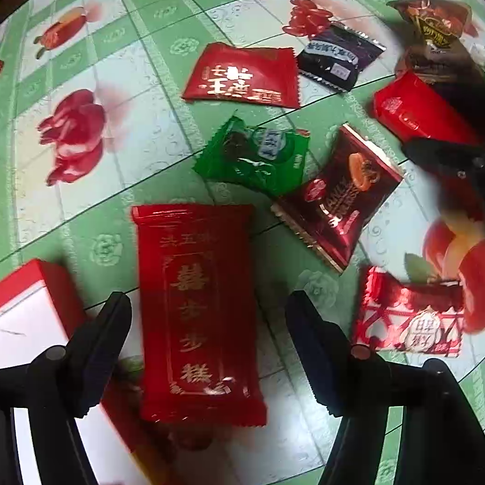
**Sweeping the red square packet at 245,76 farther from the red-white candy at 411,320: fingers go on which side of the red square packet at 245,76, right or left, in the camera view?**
right

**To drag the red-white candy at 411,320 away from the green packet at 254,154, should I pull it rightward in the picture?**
yes

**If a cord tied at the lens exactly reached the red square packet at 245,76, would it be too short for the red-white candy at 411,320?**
no

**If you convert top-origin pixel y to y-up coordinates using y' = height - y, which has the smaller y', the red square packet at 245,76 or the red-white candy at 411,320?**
the red-white candy

